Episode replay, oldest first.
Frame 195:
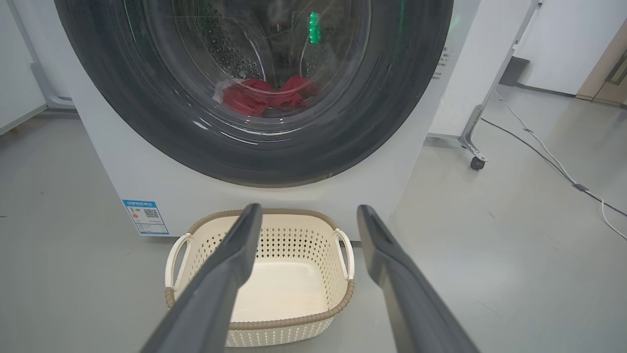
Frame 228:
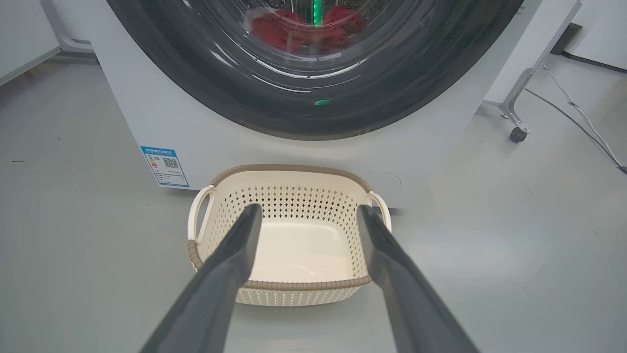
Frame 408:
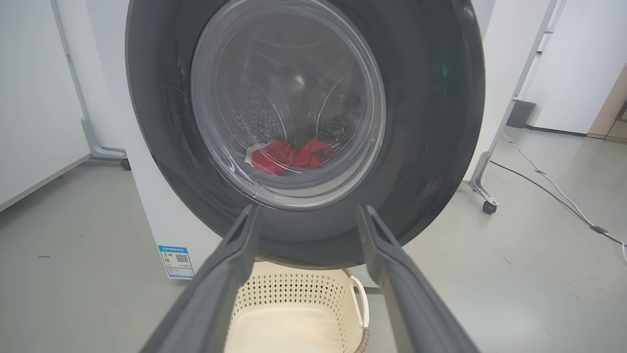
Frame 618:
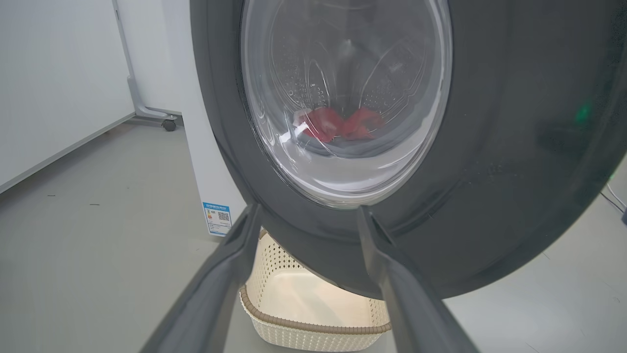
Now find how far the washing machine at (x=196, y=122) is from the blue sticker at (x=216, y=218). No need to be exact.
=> ~246 millimetres.
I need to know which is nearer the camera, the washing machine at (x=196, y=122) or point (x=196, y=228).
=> The washing machine at (x=196, y=122).
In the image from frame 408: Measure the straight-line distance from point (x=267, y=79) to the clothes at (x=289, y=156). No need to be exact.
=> ~149 millimetres.
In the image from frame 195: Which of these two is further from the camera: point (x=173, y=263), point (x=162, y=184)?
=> Point (x=162, y=184).
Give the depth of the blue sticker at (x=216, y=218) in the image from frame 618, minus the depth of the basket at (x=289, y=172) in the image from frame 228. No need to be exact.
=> 153 millimetres.
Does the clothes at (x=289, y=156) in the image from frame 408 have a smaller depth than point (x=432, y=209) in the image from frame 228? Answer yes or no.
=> Yes.
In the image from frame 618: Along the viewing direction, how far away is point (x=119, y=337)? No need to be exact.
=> ~432 millimetres.
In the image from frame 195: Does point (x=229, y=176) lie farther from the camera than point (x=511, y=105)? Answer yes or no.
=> No.
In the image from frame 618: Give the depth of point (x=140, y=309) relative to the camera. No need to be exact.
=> ~480 millimetres.
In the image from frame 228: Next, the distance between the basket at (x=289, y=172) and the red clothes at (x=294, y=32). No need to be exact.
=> ~225 millimetres.
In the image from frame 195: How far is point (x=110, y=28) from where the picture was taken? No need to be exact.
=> ~283 millimetres.
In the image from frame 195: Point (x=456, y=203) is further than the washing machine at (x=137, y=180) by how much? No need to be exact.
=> ~385 millimetres.
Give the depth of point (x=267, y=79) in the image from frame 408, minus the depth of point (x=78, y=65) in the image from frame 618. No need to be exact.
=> -357 millimetres.
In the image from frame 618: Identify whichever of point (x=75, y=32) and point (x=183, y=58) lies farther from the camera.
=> Point (x=75, y=32).
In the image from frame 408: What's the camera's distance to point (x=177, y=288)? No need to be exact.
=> ~599 millimetres.
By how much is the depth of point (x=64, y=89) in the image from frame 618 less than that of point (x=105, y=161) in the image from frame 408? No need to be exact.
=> 347 millimetres.
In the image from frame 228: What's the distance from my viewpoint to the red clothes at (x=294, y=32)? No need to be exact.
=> ~362 millimetres.
